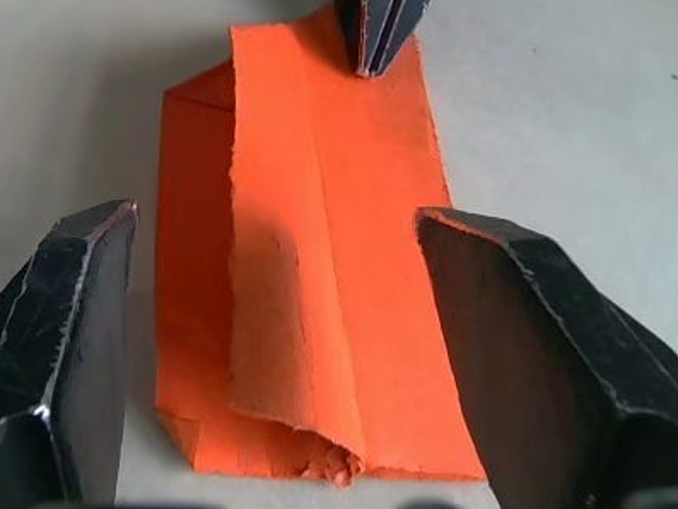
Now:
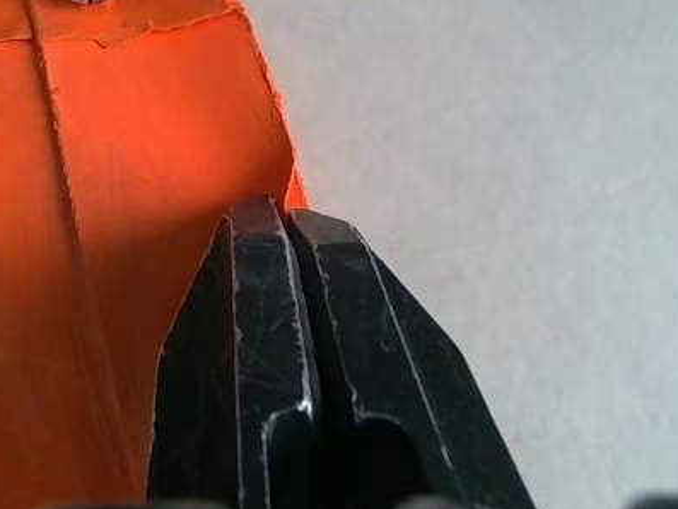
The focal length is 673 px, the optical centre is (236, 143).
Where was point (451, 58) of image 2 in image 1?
[577, 198]
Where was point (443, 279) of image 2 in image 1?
hidden
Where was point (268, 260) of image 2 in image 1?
on the gripper
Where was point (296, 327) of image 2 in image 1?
on the gripper
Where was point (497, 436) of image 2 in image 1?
on the gripper
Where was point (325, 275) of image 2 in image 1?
on the gripper
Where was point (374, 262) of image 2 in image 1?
on the gripper
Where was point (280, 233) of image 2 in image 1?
on the gripper
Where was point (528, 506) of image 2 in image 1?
on the gripper
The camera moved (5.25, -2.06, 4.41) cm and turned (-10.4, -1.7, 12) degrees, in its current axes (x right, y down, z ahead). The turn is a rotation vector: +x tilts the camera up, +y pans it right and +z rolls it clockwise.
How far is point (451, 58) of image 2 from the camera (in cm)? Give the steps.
Match in image 1: (577, 198)
Lens distortion: small
Without the rotation = (577, 198) rotated by (10.4, 1.7, -12) degrees = (598, 0)
Disparity in x = 598 - 451 = 147 px
Pixels from centre = 598 - 236 = 362 px
Depth = (focal length × move right - pixels from centre × move ahead) / disparity = (673 × 5.25 - 362 × 4.41) / 147 = (3533.25 - 1596.42) / 147 = 1936.83 / 147 = 13.2 cm
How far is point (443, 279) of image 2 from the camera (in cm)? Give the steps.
Match in image 1: hidden, so can't triangulate
Estimated depth ≈ 10.8 cm
